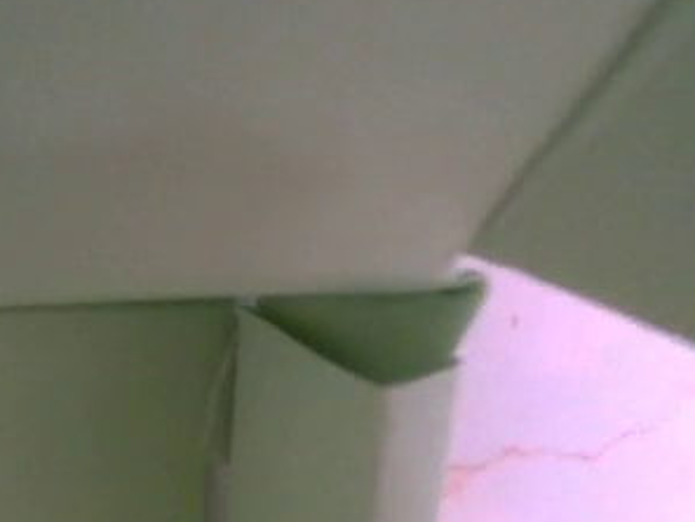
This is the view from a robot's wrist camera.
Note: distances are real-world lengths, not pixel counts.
Please give distance of the spot at (151,363) from the spot at (559,393).
=> 0.050 metres
Camera-wise, the spot at (62,335) or the spot at (517,457), which is closer?
=> The spot at (62,335)
How far is the spot at (630,518) from where the picture was taken?
=> 0.118 metres
Tell me the distance from the viewpoint to the spot at (559,393).
=> 0.110 metres
Is the spot at (515,504) out past 0.2 metres from the camera?
=> No
